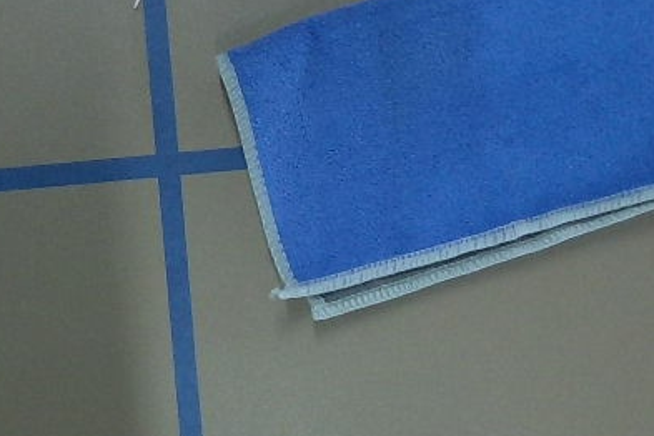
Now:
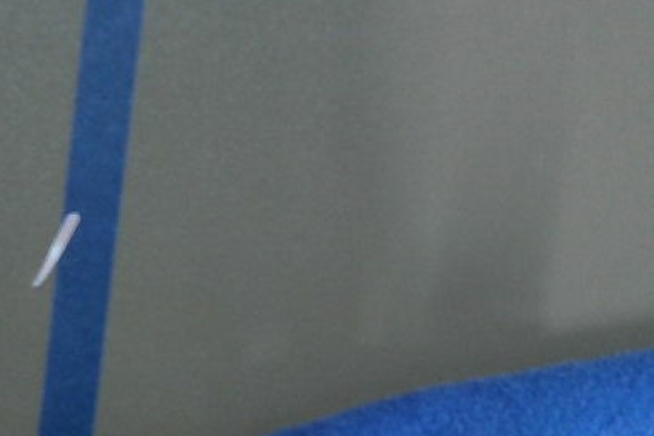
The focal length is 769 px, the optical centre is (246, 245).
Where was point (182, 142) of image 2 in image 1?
out of view
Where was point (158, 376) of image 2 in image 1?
[194, 38]
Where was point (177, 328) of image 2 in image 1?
[197, 15]
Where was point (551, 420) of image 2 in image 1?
[372, 12]
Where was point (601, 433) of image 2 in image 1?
[399, 14]
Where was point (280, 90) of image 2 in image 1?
out of view
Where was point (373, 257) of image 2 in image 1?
out of view
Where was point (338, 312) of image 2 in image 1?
out of view
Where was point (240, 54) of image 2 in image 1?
out of view
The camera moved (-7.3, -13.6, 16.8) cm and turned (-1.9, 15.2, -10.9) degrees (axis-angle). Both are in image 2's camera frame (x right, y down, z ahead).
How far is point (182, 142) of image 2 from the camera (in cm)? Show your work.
Match in image 1: out of view, so can't triangulate
Depth ≈ 14.4 cm
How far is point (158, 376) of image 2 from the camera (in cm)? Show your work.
Match in image 1: (194, 38)
Lens distortion: small
Corrected for the turn = (194, 38) rotated by (1.9, -15.2, 10.9) degrees = (26, -27)
Shift in y = -27 - 376 = -403 px
Pixels from centre = -27 - 245 = -272 px
Depth = (focal length * move down - pixels from centre * move ahead) / shift = (769 * (-13.6) - (-272) * 16.8) / (-403) = (-10458.4 - (-4569.6)) / (-403) = -5888.8 / (-403) = 14.6 cm
